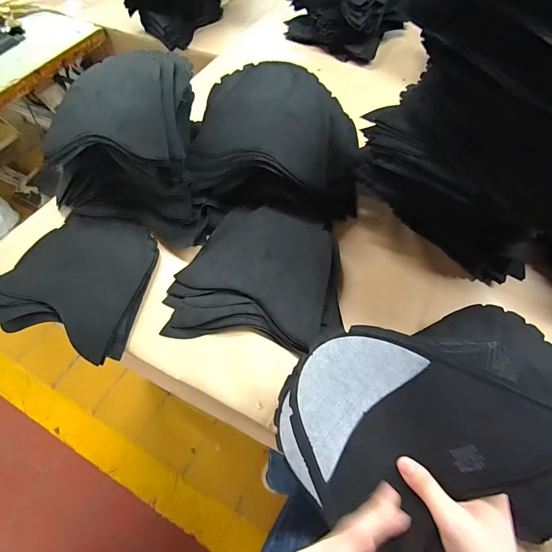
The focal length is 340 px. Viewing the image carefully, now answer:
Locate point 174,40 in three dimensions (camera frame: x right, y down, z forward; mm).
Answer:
(-307, -714, 1025)

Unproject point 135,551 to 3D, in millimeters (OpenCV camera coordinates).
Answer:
(-408, 798, 977)

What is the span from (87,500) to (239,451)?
0.494 metres

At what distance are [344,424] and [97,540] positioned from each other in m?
1.081

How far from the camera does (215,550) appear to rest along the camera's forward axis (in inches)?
38.70

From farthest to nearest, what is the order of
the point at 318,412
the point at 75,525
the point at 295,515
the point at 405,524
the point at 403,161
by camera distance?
the point at 75,525 > the point at 295,515 > the point at 403,161 > the point at 318,412 > the point at 405,524

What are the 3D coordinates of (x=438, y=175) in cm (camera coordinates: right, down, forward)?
(22.0, -13.6, 45.8)

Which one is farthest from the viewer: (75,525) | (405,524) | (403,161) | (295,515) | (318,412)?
(75,525)

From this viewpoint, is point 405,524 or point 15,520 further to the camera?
point 15,520

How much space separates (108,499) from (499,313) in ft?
3.917

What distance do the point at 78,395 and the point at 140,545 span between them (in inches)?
20.35

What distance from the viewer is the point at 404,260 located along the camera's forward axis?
1.936 ft

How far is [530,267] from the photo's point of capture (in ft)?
1.915

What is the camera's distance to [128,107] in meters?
0.565

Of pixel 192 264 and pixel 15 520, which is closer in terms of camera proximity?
pixel 192 264

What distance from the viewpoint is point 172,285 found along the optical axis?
1.881ft

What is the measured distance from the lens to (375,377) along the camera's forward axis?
1.139 ft

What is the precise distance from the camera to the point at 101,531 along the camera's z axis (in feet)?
3.313

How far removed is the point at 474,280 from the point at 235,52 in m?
0.873

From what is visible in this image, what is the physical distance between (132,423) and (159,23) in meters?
1.261

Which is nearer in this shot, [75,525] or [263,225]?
[263,225]

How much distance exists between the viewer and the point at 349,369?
0.367 m

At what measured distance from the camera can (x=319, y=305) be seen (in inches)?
20.48
